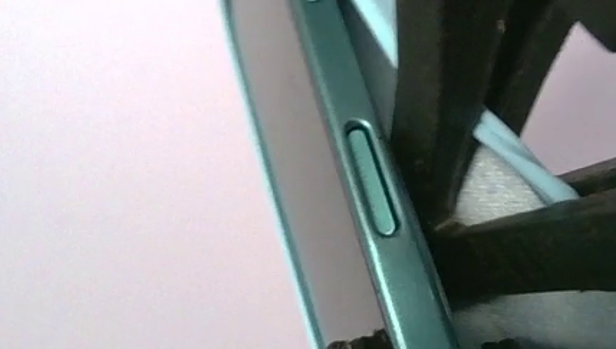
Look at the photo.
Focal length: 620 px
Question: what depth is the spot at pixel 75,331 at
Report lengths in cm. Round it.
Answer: 41cm.

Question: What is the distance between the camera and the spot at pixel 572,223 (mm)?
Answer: 68mm.

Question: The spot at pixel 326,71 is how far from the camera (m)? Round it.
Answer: 0.10m.

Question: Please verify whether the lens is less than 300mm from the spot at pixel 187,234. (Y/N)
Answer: N.

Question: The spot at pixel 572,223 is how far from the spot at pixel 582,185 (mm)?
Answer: 23mm.

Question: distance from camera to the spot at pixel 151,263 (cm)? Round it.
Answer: 40cm.

